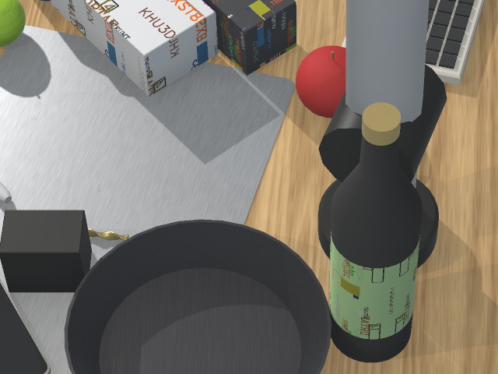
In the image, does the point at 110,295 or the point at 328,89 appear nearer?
the point at 110,295

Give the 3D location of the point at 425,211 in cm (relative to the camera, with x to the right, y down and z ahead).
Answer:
(16.8, 2.3, 151.3)

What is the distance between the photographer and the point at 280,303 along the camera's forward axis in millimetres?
1490

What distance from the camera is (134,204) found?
1.572 metres

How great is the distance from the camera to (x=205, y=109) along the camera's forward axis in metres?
1.645

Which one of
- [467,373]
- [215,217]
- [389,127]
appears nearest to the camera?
[389,127]

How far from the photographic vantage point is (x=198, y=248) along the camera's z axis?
1510 mm

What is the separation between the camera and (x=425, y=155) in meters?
1.600

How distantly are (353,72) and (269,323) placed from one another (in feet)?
0.895

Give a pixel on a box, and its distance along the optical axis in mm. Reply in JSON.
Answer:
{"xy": [44, 250], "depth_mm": 1459}

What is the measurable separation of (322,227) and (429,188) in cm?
13.3

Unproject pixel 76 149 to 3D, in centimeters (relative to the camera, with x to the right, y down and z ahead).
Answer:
(-17.5, -3.8, 161.7)

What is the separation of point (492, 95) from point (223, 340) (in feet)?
1.328

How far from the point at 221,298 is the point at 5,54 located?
397 millimetres

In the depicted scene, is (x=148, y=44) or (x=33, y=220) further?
(x=148, y=44)

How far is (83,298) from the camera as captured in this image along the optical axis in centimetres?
146.0

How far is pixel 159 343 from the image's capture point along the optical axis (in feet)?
4.812

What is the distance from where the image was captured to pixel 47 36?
1.715 metres
